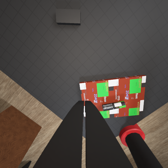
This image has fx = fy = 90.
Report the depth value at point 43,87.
The camera is 11.5 inches from point 43,87.
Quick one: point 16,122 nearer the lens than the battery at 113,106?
no
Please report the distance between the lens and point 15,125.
Roughly 48.1 inches from the viewpoint.
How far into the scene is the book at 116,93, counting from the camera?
11.2 inches from the camera.
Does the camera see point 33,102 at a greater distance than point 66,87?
yes
